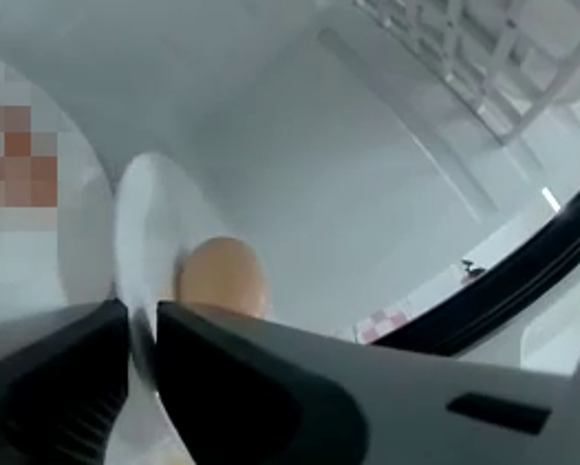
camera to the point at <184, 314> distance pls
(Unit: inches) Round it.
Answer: 4 in.
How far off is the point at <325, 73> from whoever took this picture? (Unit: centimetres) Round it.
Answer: 24 cm.
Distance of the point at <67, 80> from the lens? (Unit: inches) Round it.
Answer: 6 in.
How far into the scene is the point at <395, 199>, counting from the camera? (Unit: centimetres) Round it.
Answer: 24 cm.
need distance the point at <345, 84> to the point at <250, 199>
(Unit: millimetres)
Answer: 112 mm.
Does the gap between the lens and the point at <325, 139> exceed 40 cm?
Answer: Nope.
